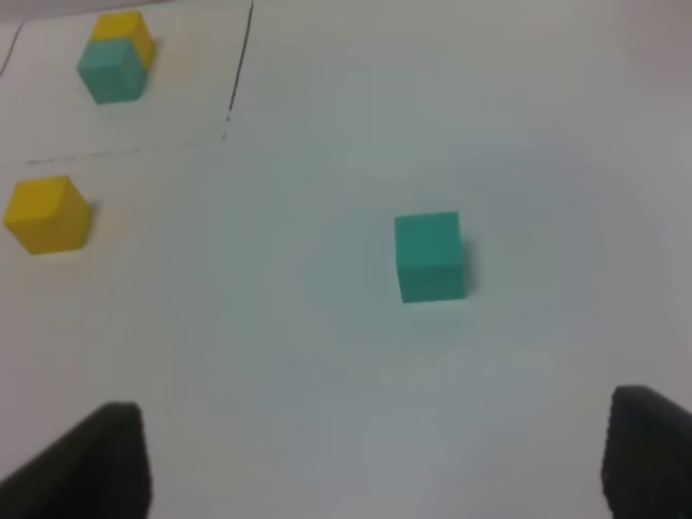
**Question:** Using depth, how far is the teal cube @ (430, 265) from the yellow cube @ (47, 215)?
**Answer:** 27.0 cm

**Question:** What gripper opening do I need for the teal cube @ (430, 265)?
**Answer:** 4.0 cm

**Question:** Depth to the yellow cube @ (47, 215), please.
**Answer:** 46.1 cm

